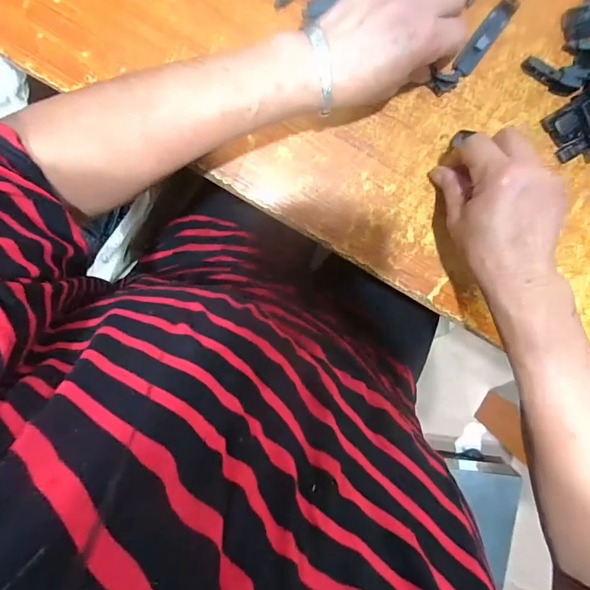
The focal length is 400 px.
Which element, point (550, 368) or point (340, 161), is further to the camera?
point (340, 161)

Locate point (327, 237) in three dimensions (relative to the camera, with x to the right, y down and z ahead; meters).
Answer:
(0.029, -0.054, 0.362)

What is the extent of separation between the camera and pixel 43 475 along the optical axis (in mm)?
134

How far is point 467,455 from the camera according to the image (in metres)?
1.029

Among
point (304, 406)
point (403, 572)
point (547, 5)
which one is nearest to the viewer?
point (403, 572)

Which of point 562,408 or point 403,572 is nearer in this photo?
point 403,572

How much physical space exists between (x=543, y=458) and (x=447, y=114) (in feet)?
0.927

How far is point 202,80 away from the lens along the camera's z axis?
0.245m

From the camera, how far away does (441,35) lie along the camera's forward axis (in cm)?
26.6

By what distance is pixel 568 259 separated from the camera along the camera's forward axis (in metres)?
0.374

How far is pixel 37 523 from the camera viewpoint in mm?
125

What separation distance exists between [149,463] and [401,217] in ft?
0.943

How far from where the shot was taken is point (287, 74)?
0.256 metres

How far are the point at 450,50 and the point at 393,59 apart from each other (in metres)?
0.057

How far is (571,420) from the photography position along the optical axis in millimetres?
277

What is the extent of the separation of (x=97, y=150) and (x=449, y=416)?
3.390 ft

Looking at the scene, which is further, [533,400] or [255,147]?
[255,147]

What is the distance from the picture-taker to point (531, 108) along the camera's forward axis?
1.152ft

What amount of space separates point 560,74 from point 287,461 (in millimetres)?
380

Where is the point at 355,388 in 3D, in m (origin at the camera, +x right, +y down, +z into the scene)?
(0.040, 0.060, 0.271)

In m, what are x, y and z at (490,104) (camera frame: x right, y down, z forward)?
(0.175, -0.172, 0.350)

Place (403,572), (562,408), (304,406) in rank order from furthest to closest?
(562,408), (304,406), (403,572)

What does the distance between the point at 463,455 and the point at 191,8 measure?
1082 mm
